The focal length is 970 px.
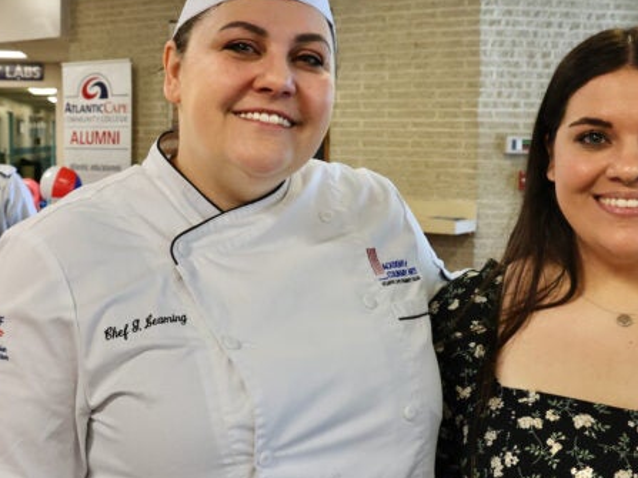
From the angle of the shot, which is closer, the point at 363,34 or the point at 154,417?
the point at 154,417

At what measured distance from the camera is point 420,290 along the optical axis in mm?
1541

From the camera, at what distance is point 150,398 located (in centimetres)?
122

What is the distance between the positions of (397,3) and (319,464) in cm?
735

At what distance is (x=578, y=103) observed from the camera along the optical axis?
1507 millimetres

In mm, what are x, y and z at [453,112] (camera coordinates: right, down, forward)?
(1088, -1039, 8012)

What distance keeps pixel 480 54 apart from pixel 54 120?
822cm

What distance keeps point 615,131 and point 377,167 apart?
23.2ft

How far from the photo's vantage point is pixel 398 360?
4.55 ft

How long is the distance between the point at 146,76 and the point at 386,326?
900 centimetres

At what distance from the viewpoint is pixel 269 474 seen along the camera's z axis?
1.23 m

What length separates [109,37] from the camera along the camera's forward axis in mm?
10235

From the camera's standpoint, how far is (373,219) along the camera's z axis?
5.12 ft

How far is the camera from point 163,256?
1.31 m

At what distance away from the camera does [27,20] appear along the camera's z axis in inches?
419

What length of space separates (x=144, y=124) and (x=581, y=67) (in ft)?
29.2

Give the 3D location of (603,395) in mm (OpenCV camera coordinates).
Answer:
(403, 224, 1411)

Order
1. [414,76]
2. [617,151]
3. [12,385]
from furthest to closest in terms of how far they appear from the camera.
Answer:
[414,76] → [617,151] → [12,385]

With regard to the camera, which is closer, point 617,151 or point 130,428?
point 130,428

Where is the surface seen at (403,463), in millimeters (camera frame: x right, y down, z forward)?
(115, 310, 1348)

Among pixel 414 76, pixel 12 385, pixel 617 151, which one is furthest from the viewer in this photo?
pixel 414 76

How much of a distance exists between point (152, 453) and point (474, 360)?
558 millimetres

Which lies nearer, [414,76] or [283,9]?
[283,9]
